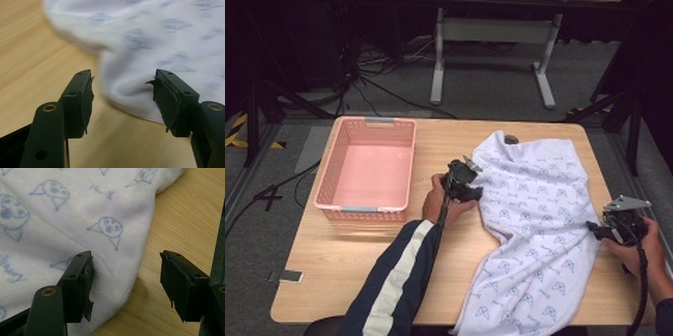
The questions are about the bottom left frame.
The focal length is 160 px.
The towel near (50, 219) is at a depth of 11.3 cm.
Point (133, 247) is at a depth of 11.5 cm.
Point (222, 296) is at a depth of 6.0 cm.
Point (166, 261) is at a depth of 9.2 cm.
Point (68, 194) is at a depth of 12.7 cm.
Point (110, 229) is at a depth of 11.9 cm.
